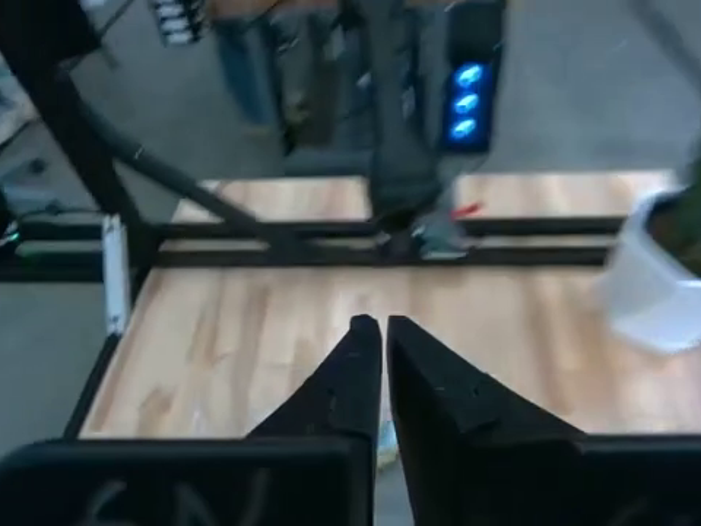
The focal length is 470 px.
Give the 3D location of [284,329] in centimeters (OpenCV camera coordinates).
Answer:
(-8.4, 8.3, 60.1)

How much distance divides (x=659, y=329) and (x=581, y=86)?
227.3 centimetres

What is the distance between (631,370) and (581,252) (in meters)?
0.165

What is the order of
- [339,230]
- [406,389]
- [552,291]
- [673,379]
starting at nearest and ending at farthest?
[406,389], [673,379], [552,291], [339,230]

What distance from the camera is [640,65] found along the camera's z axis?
2481 millimetres

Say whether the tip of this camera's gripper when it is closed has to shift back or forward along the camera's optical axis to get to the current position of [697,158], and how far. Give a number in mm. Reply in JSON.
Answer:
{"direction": "forward", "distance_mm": 310}

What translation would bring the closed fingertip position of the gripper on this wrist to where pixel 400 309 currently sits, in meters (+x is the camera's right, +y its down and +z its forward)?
(0.054, 0.041, 0.497)

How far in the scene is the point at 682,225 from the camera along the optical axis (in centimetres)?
46.5

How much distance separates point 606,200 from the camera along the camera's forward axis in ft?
2.259

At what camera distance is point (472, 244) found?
2.130 feet

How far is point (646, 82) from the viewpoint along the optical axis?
7.799ft

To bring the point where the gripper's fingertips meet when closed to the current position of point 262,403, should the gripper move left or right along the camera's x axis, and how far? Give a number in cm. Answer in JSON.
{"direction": "left", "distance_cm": 11.0}

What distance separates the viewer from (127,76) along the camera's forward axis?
9.068ft

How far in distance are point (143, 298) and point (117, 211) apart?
0.126 meters

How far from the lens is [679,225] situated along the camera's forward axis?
469 millimetres

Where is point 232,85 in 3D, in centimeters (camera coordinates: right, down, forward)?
(-42.8, -64.5, 172.0)

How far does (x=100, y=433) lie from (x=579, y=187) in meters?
0.717

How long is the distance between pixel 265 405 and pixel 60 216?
0.483 metres

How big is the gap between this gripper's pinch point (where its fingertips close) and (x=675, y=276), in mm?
446

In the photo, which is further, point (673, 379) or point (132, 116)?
point (132, 116)

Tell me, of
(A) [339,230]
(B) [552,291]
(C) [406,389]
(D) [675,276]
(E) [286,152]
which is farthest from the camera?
(E) [286,152]

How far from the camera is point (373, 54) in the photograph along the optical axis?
1.793 ft

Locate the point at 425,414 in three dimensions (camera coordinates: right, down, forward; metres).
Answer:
(0.012, 0.024, 0.077)

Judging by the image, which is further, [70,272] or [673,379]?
[70,272]

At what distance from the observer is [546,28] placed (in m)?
2.817

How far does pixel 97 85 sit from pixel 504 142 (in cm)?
230.2

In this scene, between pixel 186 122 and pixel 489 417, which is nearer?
pixel 489 417
